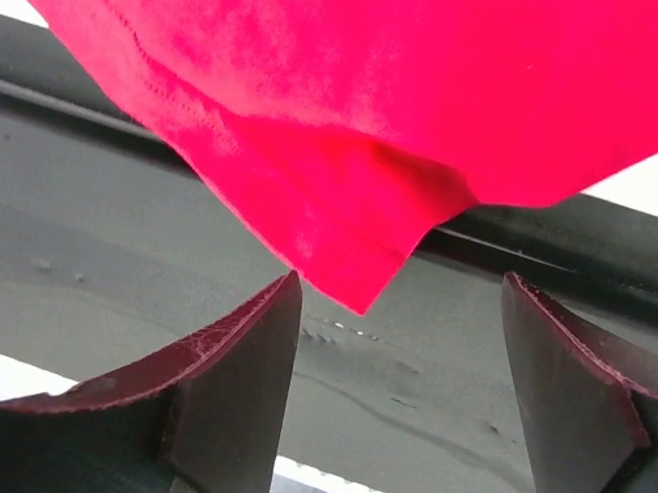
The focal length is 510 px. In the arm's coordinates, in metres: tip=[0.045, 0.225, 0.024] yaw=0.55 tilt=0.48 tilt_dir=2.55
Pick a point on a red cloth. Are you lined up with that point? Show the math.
Red cloth: at (369, 71)
Going straight down, the gripper lands at: (408, 266)
Gap right in the picture ≈ -0.011 m
Gap up in the picture ≈ 0.059 m
Picture right, in the arm's axes = (cos(yaw), sin(yaw)) = (cos(0.55), sin(0.55)) = (0.853, 0.523)
Picture up, in the arm's axes = (-sin(yaw), cos(yaw)) = (-0.523, 0.853)
Move = gap right × picture right + gap up × picture up = -0.011 × (0.853, 0.523) + 0.059 × (-0.523, 0.853) = (-0.040, 0.045) m
Target = tip + move = (0.045, 0.225) + (-0.040, 0.045) = (0.005, 0.270) m
Distance to move = √((-0.040)² + 0.045²) = 0.060 m
Lined up (within 0.02 m)? 0.060 ≥ 0.02, so no
